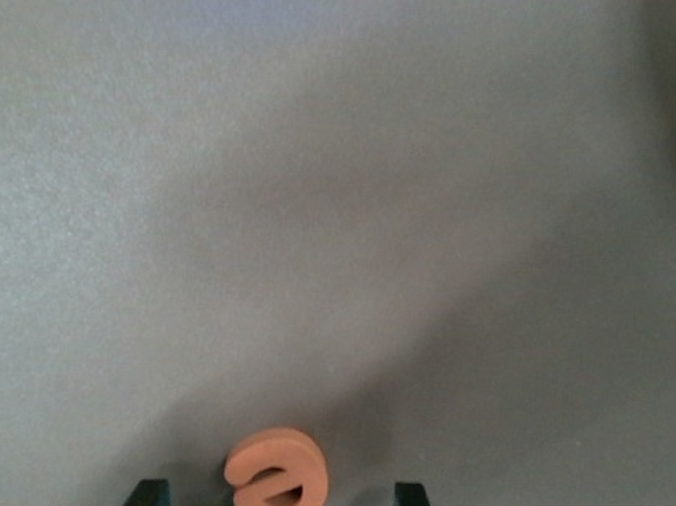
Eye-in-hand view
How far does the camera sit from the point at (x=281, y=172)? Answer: about 15.3 cm
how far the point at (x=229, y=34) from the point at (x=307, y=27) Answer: about 1.9 cm
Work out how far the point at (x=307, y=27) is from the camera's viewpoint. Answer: about 14.9 cm
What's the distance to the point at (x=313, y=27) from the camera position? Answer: about 15.0 cm
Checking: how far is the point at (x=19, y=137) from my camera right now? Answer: about 14.8 cm
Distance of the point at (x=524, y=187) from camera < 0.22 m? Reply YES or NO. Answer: YES
